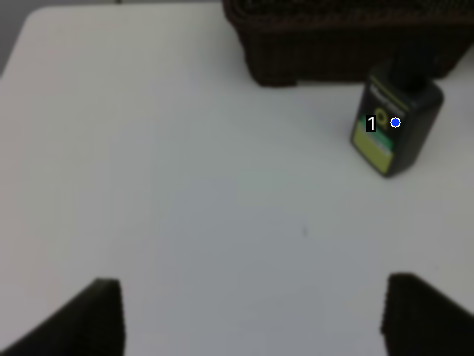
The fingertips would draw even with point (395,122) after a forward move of 11 in.
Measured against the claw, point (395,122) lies right.
